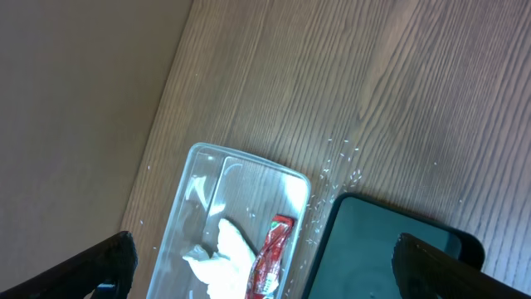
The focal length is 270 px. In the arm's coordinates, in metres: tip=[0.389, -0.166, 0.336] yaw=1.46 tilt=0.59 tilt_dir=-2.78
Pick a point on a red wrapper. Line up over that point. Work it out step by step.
Red wrapper: pixel (262, 282)
Where the gripper would land: (328, 190)
Error right in the image ≈ -0.097 m
Error up in the image ≈ -0.140 m
Image right, in the arm's axes = (cos(yaw), sin(yaw)) = (cos(1.46), sin(1.46)) = (0.111, 0.994)
Image up, in the arm's axes = (-sin(yaw), cos(yaw)) = (-0.994, 0.111)
Move = error right · image right + error up · image up = -0.097 · (0.111, 0.994) + (-0.140) · (-0.994, 0.111) = (0.128, -0.112) m
Target = tip + move = (0.389, -0.166) + (0.128, -0.112) = (0.517, -0.278) m
Length of the move = √(0.128² + (-0.112)²) = 0.170 m
Lined up already (within 0.02 m)? 0.170 ≥ 0.02, so no
